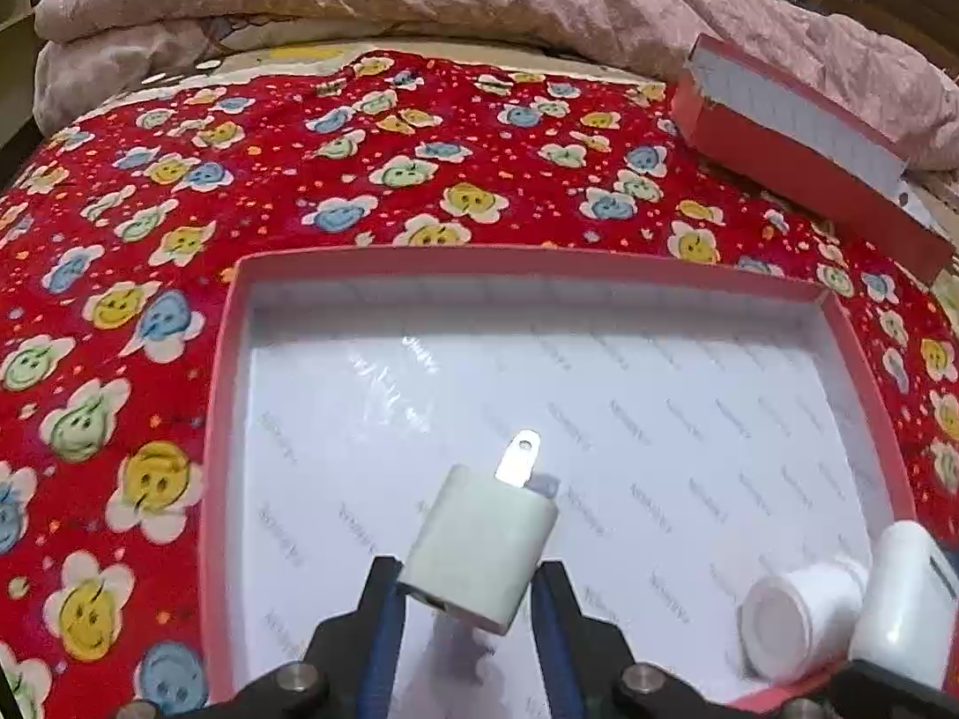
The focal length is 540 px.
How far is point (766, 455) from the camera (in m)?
0.21
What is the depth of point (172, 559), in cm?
16.1
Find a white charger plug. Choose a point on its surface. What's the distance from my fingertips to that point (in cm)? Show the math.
Where the fingertips would meet: pixel (461, 578), depth: about 13.1 cm
White charger plug: pixel (472, 559), depth: about 10.5 cm
Forward = object depth - fingertip depth = 10.5 - 13.1 = -2.6 cm
Right of the fingertips: about 0.2 cm
Down from the fingertips: about -1.1 cm
Total distance = sqrt(forward^2 + right^2 + down^2) = sqrt((-2.6)^2 + 0.2^2 + (-1.1)^2) = 2.8 cm
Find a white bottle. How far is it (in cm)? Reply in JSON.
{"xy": [903, 632], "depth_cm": 9.7}
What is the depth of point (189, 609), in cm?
15.6
